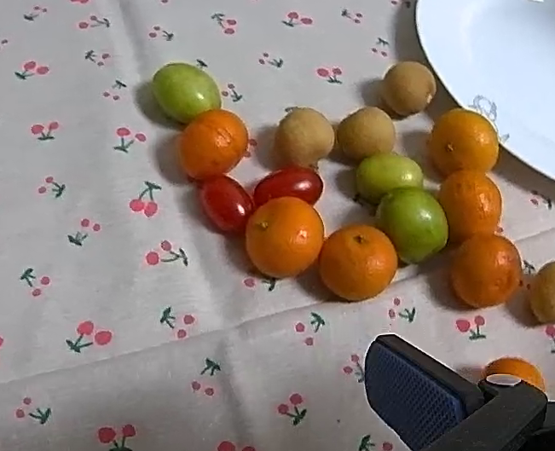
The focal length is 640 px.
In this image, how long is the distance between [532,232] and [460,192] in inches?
2.20

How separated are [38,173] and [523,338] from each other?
0.234 m

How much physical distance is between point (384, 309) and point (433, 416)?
0.500 ft

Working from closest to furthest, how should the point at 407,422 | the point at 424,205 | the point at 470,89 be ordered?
the point at 407,422, the point at 424,205, the point at 470,89

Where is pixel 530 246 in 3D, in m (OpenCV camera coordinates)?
(0.123, 0.011, 0.292)

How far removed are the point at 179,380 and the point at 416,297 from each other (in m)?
0.107

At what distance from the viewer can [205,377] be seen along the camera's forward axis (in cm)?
24.1

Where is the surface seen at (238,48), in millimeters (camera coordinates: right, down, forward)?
(-20, -98, 343)

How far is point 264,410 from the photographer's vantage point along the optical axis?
0.237 meters

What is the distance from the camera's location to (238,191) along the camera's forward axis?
0.896 ft

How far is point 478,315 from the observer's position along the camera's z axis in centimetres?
27.1

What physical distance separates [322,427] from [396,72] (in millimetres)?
180

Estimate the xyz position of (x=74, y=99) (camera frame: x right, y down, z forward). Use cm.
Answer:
(-10.3, -6.4, 30.8)

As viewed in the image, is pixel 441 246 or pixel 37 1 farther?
pixel 37 1

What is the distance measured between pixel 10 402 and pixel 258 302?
107 mm

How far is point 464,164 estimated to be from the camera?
0.295 m

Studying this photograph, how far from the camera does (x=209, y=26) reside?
349 millimetres

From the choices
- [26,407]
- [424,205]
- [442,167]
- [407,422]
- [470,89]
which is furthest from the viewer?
[470,89]

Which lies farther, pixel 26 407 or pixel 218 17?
pixel 218 17

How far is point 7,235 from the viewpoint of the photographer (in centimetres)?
26.3

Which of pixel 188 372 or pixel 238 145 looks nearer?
pixel 188 372

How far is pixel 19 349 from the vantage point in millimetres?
236

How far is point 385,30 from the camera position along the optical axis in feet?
1.205
